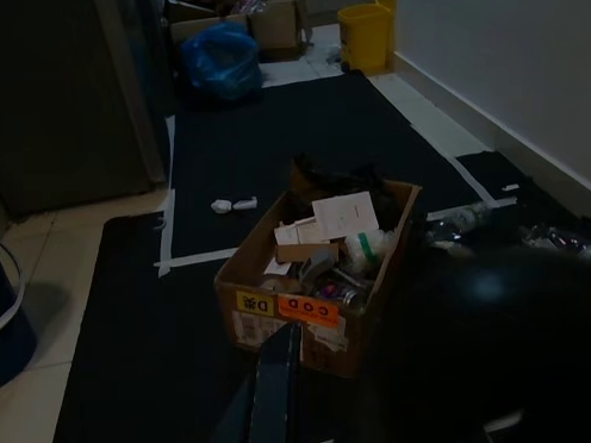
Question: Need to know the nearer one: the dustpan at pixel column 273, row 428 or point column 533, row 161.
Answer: The dustpan at pixel column 273, row 428.

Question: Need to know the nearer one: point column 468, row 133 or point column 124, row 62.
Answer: Point column 124, row 62.

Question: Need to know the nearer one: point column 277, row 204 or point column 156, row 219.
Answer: Point column 277, row 204.

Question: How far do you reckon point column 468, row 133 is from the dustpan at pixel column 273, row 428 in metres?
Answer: About 1.84 m.

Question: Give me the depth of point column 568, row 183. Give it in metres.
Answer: About 1.31 m.

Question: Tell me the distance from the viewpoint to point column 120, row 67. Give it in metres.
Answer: About 1.39 m.

